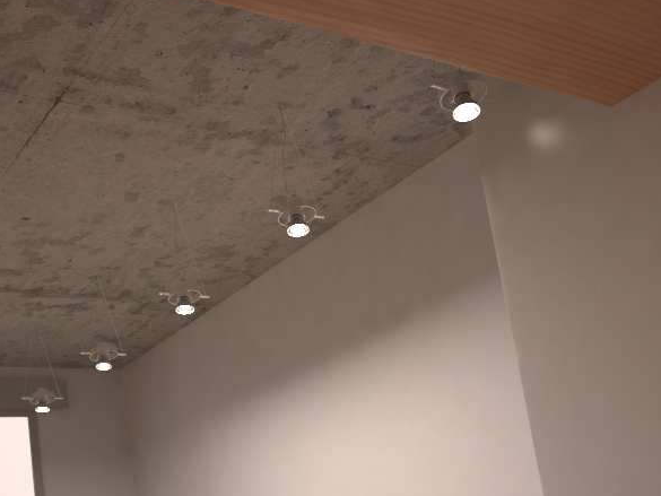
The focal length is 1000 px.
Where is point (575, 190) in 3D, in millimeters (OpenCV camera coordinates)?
(631, -143, 2649)

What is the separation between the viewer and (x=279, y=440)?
489cm

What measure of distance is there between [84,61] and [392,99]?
3.63ft

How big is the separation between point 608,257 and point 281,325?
2627 mm

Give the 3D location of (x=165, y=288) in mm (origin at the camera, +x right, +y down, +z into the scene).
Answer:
(-846, 208, 5125)

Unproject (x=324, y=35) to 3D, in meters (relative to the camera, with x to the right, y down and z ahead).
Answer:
(-0.02, -0.64, 3.22)

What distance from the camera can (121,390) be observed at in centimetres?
638

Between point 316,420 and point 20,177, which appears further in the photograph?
point 316,420

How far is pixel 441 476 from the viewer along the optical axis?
3.95m

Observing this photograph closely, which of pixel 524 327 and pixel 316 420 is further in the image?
pixel 316 420

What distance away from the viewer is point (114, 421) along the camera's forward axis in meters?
6.27

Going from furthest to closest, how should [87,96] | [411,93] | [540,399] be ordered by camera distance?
[411,93] > [87,96] > [540,399]

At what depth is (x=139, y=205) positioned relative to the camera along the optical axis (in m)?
4.14

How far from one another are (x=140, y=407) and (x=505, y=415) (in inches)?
122

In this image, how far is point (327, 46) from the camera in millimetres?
3278

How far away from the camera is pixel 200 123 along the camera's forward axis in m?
3.60

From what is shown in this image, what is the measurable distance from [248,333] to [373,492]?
129 centimetres

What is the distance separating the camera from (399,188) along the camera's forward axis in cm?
434

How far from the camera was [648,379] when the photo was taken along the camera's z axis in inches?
94.4

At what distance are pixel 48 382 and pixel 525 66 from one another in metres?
4.49

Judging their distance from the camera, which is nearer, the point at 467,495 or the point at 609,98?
the point at 609,98

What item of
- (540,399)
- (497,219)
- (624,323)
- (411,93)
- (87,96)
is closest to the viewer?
(624,323)

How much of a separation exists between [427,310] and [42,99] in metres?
1.72
